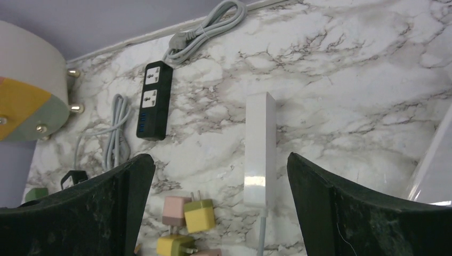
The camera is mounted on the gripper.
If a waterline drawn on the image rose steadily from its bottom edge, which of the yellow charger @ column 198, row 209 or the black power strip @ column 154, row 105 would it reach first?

The yellow charger.

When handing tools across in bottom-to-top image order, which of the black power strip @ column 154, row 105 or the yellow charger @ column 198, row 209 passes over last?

The black power strip.

